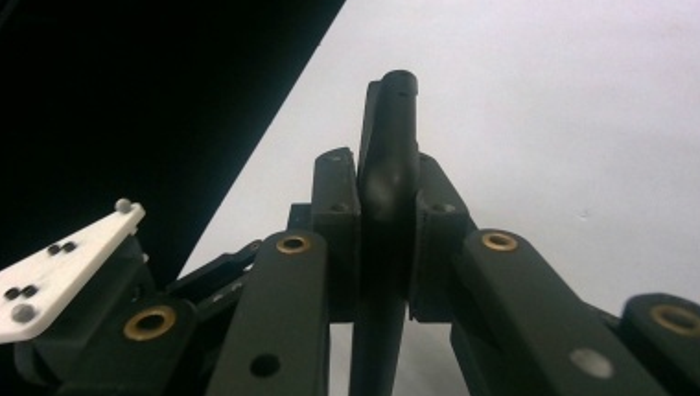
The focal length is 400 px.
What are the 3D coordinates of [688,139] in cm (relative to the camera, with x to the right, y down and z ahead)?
(16.6, -2.9, 19.8)

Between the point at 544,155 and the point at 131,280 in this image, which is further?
the point at 544,155

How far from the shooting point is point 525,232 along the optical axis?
232 millimetres

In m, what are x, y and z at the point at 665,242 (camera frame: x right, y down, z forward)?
(0.145, 0.020, 0.185)

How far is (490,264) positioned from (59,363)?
0.496ft

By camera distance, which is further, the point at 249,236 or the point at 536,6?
the point at 249,236

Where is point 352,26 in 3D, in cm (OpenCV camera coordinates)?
(0.3, -21.2, 49.1)

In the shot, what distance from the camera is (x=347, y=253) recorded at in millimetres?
81

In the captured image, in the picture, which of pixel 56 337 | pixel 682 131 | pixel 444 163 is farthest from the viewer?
pixel 444 163

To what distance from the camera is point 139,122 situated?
0.783 m

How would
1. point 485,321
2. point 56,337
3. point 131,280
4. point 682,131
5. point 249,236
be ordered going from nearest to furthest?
1. point 485,321
2. point 56,337
3. point 131,280
4. point 682,131
5. point 249,236

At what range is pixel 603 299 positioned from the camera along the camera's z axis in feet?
0.629

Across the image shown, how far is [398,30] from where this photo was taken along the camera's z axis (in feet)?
1.373

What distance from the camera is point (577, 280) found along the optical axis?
20.3 cm

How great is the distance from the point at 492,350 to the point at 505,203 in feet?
0.659

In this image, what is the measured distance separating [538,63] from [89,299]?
11.64 inches

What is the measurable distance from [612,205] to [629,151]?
1.26 inches

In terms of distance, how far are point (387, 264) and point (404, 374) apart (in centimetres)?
18.4

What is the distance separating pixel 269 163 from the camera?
1.574ft

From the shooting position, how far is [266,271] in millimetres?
66

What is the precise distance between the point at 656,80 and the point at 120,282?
0.284 m

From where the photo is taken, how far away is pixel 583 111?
0.792ft
